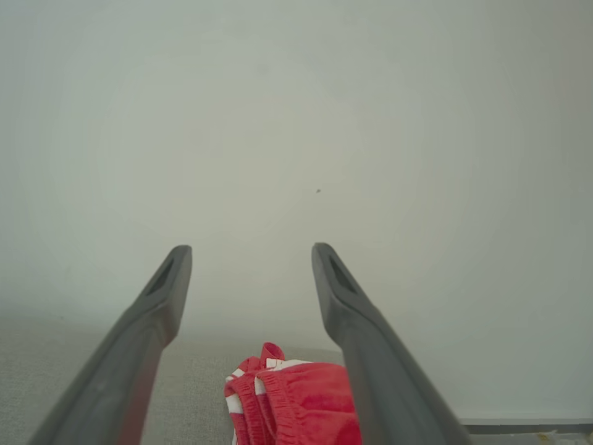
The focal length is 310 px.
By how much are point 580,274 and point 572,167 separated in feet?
0.71

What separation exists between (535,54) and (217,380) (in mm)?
642

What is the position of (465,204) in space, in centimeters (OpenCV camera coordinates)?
(28.1, -2.8, 53.8)

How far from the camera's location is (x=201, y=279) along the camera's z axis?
0.50 metres

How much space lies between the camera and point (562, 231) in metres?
0.58

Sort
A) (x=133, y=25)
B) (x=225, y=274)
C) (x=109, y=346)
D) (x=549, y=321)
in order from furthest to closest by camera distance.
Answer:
(x=549, y=321), (x=225, y=274), (x=133, y=25), (x=109, y=346)

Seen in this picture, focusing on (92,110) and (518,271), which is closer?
(92,110)

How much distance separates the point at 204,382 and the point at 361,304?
313 mm

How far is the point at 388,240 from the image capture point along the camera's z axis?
0.53 m

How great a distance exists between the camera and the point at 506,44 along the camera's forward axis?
1.578 feet

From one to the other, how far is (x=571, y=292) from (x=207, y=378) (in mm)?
708

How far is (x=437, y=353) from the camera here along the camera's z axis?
2.014 feet

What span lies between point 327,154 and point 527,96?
322mm

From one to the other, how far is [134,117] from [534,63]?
0.60 meters

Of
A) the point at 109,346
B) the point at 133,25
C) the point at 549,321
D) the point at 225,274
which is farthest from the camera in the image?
the point at 549,321

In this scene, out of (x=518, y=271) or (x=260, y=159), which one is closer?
(x=260, y=159)

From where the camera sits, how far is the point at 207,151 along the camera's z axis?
1.474 feet

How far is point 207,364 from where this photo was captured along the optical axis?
35.4cm

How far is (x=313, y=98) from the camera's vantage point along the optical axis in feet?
1.49

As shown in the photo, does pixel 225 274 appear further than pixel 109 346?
Yes

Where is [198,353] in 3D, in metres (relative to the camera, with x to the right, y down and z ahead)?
(-0.125, 0.169, 0.368)

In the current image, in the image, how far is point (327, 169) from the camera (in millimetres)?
485

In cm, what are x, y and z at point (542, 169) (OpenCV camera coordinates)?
(40.7, -8.8, 54.4)
